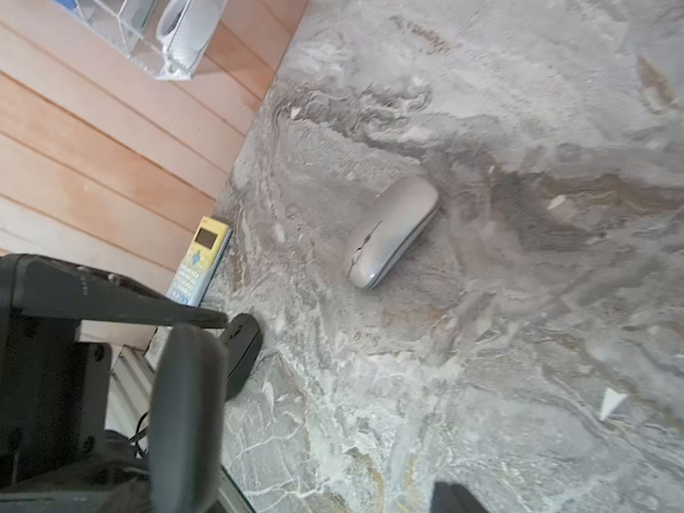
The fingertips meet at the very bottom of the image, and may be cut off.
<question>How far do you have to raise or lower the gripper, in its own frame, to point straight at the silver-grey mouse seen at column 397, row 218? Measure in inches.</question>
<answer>2.6 inches down</answer>
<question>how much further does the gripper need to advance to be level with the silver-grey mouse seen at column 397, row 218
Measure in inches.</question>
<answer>approximately 12.2 inches</answer>
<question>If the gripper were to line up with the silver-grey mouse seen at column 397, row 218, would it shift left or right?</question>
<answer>right</answer>
